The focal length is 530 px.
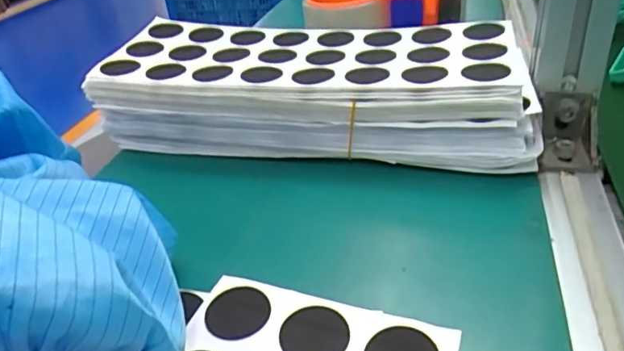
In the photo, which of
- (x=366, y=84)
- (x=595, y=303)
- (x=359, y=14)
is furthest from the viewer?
(x=359, y=14)

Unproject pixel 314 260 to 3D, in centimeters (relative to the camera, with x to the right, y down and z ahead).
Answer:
(0.2, 6.2, 38.8)

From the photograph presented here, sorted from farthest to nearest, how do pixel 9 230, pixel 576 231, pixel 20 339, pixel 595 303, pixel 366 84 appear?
pixel 366 84
pixel 576 231
pixel 595 303
pixel 9 230
pixel 20 339

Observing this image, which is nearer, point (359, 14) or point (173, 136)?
point (173, 136)

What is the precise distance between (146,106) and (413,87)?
18.8 centimetres

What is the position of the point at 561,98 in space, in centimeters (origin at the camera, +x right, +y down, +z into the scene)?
(16.8, -5.2, 35.8)

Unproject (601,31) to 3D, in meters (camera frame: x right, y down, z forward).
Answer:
(0.195, -0.098, 0.360)

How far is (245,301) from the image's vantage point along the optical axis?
24.6cm

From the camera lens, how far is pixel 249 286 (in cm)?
25.3

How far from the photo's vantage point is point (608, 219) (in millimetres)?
308

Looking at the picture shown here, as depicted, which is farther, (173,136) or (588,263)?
(173,136)

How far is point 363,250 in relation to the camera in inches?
14.56

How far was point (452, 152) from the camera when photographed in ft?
1.118

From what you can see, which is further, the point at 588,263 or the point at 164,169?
the point at 164,169

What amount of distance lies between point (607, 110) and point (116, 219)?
44.2cm

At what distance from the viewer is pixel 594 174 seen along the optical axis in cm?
34.2

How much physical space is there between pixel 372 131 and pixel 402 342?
0.541 ft

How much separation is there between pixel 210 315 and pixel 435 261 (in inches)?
6.65

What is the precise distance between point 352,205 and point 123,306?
21.1 centimetres

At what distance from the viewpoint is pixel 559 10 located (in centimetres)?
36.1

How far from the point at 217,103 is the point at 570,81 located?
0.806 ft

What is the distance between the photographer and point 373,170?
357 mm

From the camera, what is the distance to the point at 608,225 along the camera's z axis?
30.1cm
